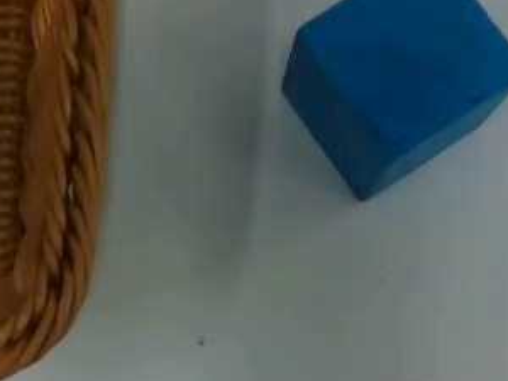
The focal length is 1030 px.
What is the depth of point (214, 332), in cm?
34.5
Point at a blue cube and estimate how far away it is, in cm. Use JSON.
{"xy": [402, 68], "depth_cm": 30.8}
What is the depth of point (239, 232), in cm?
35.0
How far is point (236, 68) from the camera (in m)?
0.360
